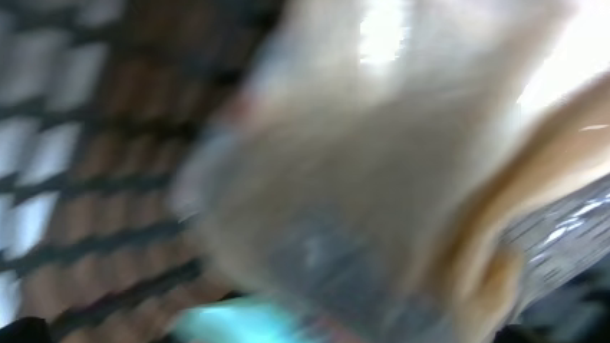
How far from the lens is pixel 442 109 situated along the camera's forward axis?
0.170 metres

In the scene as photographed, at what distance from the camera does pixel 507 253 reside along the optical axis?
0.570 feet

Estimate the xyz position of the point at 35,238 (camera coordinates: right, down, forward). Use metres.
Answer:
(-0.120, 0.030, 0.197)

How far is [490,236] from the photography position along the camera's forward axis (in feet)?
0.561

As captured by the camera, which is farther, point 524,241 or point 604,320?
point 604,320

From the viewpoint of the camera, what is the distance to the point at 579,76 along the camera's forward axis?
16.1 centimetres

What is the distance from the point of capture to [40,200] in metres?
0.193

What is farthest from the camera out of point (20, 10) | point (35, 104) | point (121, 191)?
point (121, 191)

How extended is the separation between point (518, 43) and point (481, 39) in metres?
0.012

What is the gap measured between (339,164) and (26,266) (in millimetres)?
145

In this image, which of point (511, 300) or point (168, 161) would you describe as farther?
point (168, 161)

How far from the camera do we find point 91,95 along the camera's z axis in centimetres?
19.1

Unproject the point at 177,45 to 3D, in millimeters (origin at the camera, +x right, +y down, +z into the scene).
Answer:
(-61, -60, 219)

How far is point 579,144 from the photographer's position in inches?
6.41

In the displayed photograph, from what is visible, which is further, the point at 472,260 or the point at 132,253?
the point at 132,253

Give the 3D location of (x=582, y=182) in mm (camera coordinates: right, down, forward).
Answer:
(93, 4, 164)

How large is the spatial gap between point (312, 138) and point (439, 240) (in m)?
0.061

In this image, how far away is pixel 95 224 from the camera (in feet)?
0.722

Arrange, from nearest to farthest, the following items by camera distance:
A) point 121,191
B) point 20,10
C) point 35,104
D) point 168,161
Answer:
point 20,10 → point 35,104 → point 121,191 → point 168,161

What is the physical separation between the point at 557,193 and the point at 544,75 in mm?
40

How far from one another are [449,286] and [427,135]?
0.184 feet

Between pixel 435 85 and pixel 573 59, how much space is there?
0.144 feet

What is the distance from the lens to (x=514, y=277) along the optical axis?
6.84 inches
